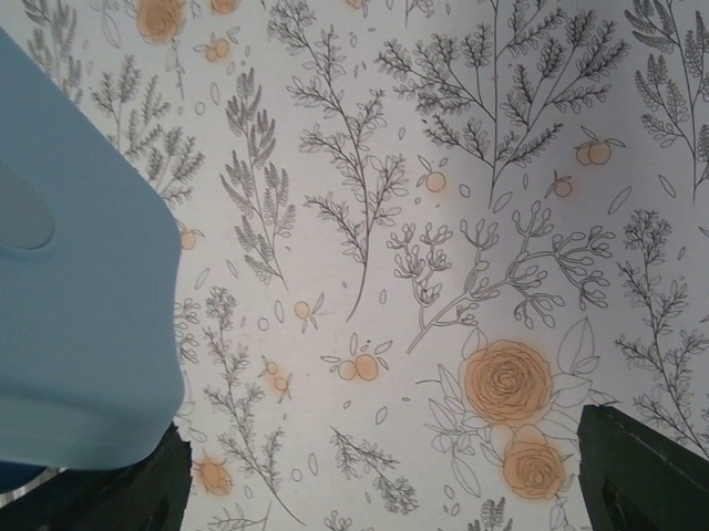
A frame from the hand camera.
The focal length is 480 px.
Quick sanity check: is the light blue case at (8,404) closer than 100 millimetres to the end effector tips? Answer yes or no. yes
